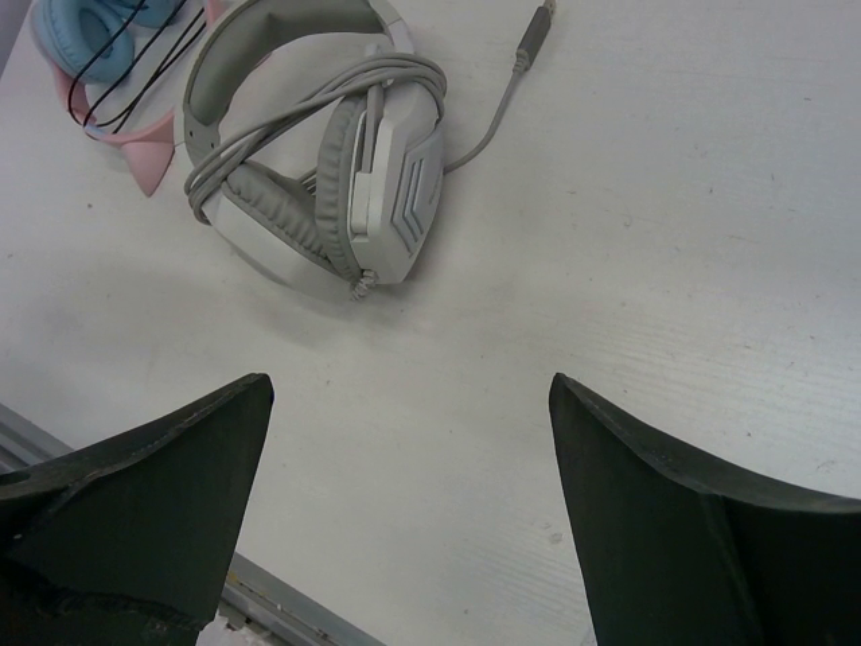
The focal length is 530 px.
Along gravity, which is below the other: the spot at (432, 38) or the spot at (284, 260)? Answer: The spot at (432, 38)
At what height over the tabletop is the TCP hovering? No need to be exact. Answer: About 177 millimetres
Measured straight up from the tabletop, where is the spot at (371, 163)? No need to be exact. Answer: About 90 millimetres
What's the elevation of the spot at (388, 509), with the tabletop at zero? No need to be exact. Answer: About 0 millimetres
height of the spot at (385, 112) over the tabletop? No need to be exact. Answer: About 88 millimetres
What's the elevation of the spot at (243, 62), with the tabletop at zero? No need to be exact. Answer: About 72 millimetres
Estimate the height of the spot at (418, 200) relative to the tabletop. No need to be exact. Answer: About 57 millimetres
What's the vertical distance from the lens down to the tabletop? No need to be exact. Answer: About 313 millimetres
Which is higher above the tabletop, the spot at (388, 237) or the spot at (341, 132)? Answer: The spot at (341, 132)
